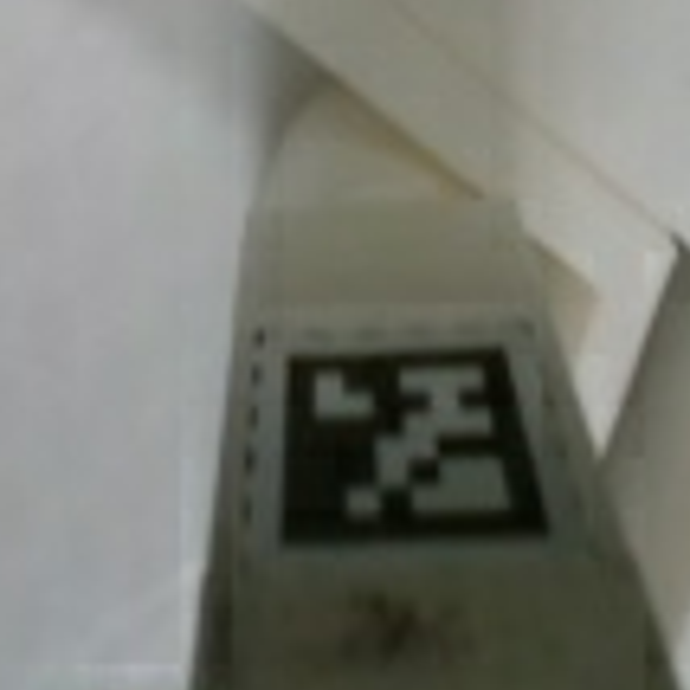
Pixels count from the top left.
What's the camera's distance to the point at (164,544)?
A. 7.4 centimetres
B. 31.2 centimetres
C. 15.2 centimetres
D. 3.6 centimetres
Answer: C
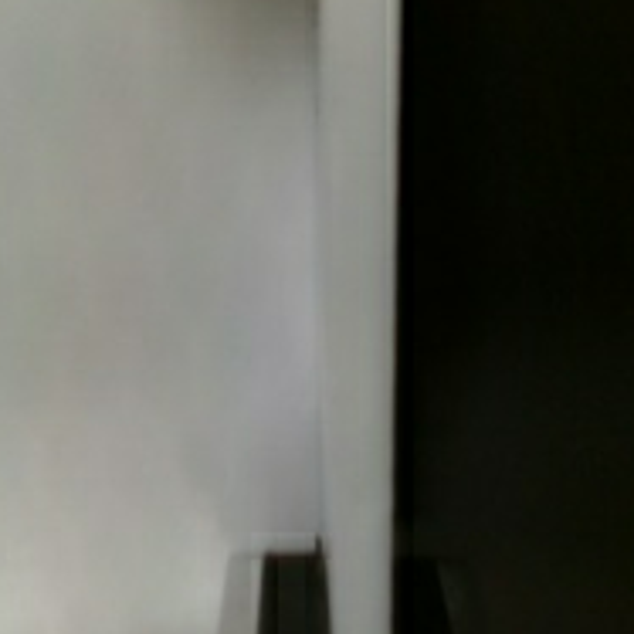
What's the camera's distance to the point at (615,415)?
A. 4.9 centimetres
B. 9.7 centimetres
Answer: B
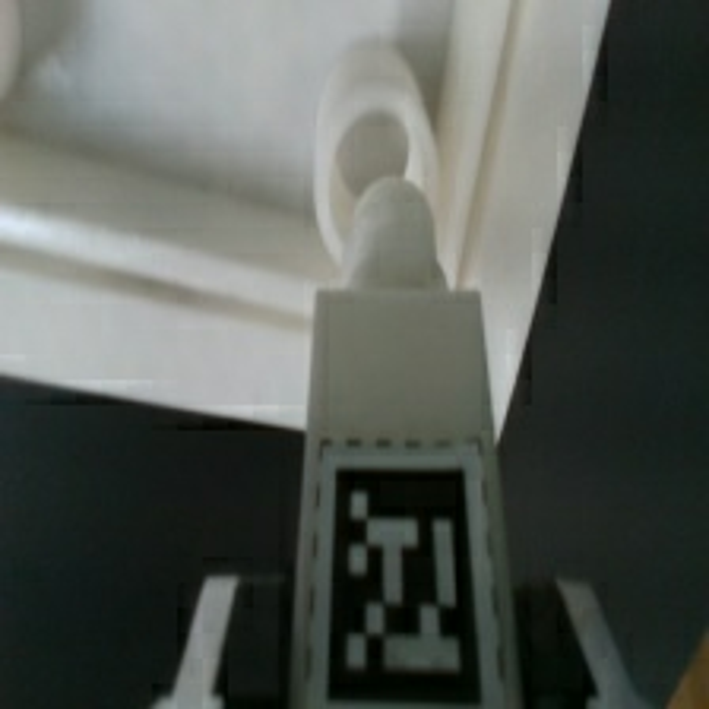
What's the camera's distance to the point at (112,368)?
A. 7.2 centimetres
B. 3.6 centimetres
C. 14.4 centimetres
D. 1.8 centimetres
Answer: C
